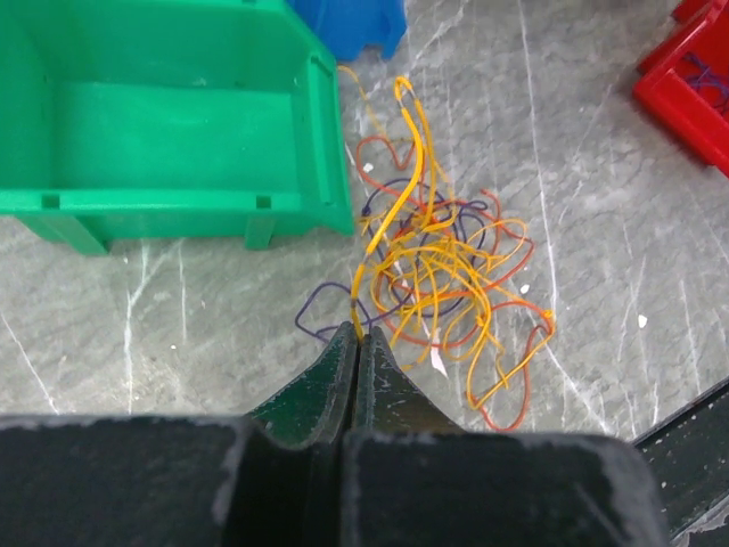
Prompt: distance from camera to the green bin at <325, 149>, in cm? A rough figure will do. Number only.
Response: 29

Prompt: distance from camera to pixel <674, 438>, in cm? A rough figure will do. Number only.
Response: 36

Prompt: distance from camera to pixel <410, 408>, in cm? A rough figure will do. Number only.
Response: 8

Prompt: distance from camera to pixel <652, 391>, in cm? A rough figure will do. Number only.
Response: 36

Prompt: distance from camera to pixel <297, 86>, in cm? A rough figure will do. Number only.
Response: 32

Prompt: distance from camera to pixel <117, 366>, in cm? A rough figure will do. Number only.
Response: 28

